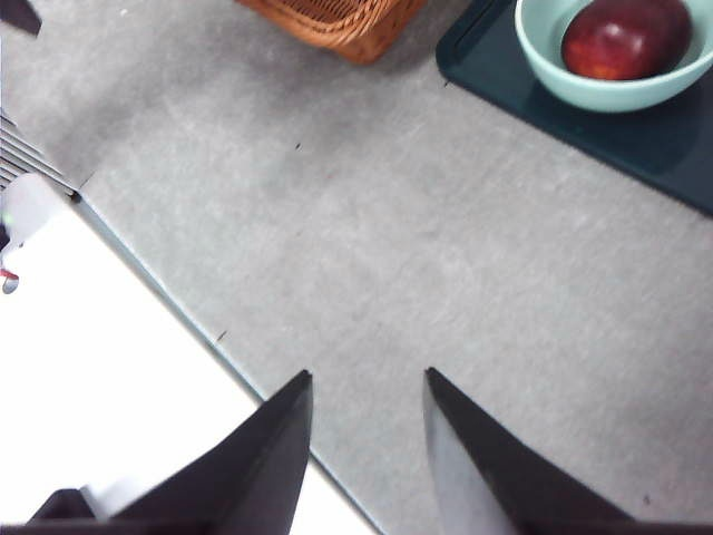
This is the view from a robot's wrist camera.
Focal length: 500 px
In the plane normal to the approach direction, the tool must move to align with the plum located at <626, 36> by 0.143 m right and 0.090 m up.
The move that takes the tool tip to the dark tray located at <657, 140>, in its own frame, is 0.176 m right, 0.032 m up and 0.208 m forward.
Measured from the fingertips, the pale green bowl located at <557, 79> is 0.234 m away.
